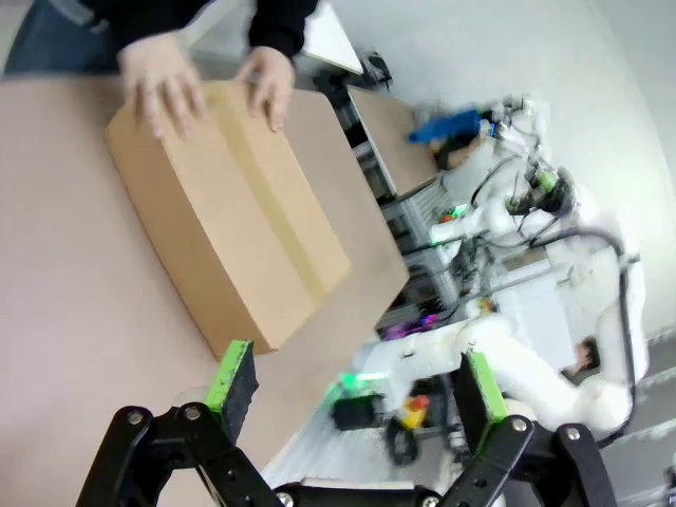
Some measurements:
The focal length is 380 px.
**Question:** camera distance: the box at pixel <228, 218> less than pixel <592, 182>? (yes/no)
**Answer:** Yes.

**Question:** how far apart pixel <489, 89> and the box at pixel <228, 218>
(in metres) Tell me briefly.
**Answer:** From pixel <489, 89> to the box at pixel <228, 218> it is 2.913 m.

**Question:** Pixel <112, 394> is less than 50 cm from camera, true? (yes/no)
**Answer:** Yes.

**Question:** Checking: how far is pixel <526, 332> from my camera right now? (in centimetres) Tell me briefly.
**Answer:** Seen from the camera, pixel <526, 332> lies at a depth of 184.5 cm.

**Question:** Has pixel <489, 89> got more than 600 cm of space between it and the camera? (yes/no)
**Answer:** No.

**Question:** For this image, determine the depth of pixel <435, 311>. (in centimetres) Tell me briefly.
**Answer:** In this image, the depth of pixel <435, 311> is roughly 192.8 cm.

